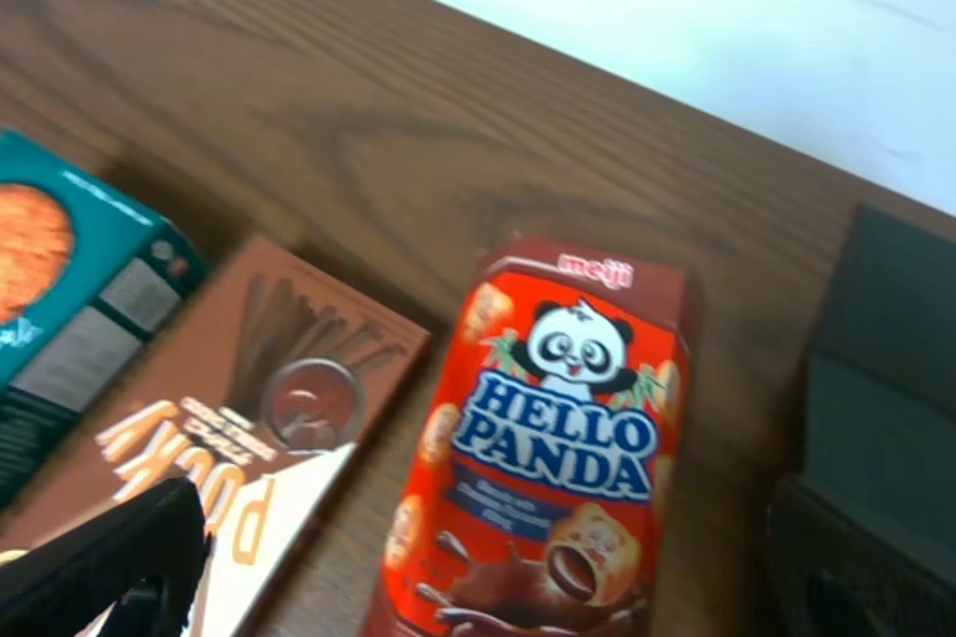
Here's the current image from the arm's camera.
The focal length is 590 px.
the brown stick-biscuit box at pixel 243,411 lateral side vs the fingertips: Left
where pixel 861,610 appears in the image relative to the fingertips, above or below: Below
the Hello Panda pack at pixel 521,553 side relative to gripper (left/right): Right
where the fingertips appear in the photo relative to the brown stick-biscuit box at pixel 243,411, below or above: Below
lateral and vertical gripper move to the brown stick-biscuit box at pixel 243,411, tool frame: Left: 7.7 centimetres; down: 3.8 centimetres
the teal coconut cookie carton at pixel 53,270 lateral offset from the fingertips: Left: 14.1 centimetres
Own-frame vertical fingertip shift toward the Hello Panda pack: Down
